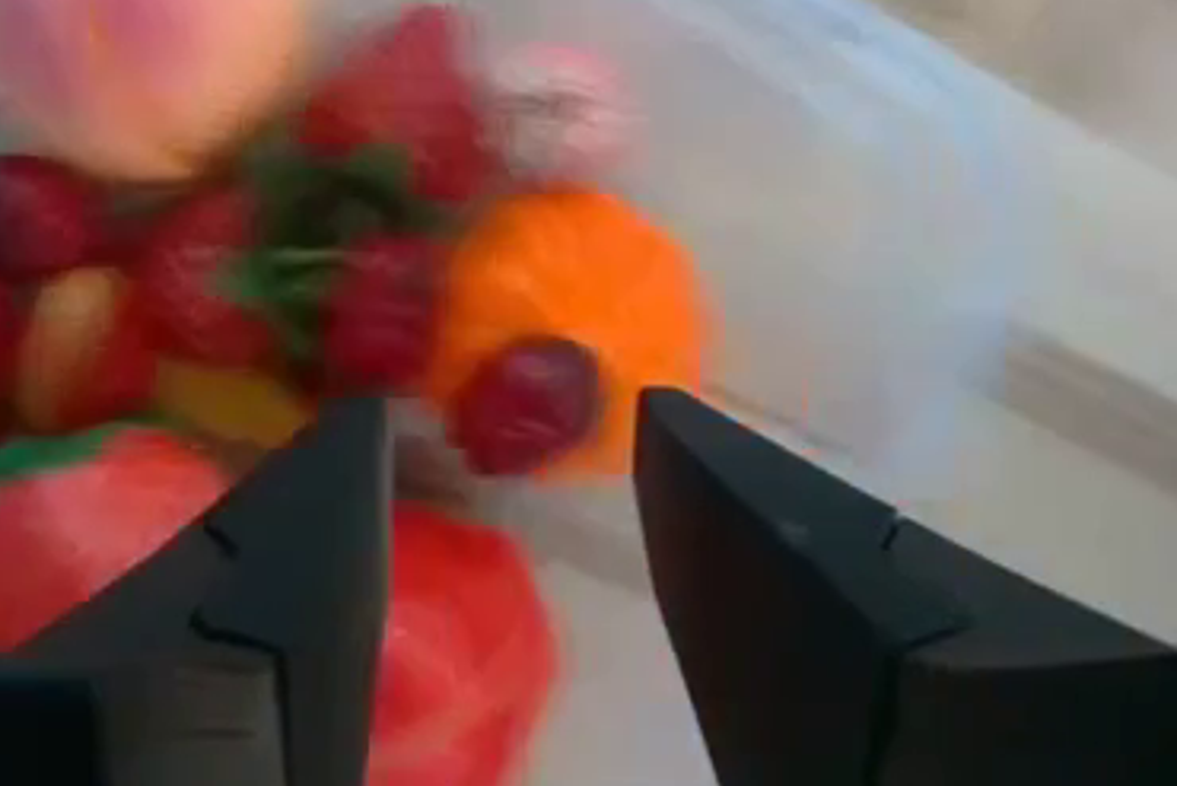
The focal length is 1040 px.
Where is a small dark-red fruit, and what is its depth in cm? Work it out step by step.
Pixel: (523, 402)
Opposite edges: (455, 444), (600, 364)
Span in the image = sqrt((600 - 455)**2 + (444 - 364)**2) = 166 px
True span ~ 2.8 cm
Distance from the camera = focal length * true span / span in the image = 1040 * 2.8 / 166 = 17.5 cm
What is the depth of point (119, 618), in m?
0.06
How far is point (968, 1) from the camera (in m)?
0.22
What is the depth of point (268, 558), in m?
0.07
